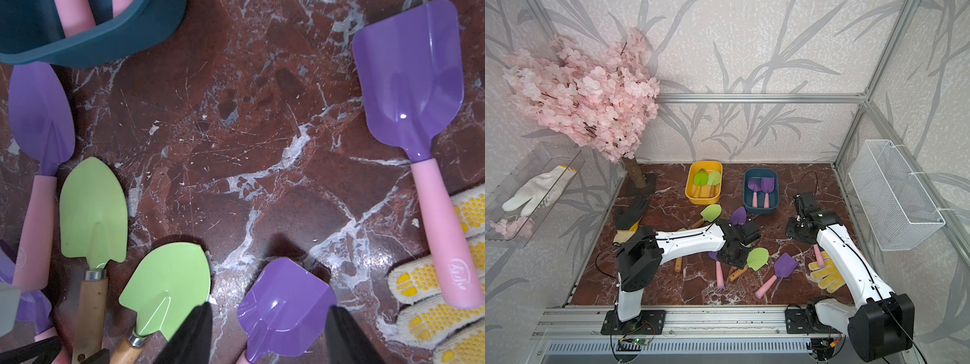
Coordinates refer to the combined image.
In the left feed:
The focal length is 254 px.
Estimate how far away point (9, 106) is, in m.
0.245
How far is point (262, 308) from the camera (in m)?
0.229
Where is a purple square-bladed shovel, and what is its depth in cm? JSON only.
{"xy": [286, 308], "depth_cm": 22.7}
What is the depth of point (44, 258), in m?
0.244
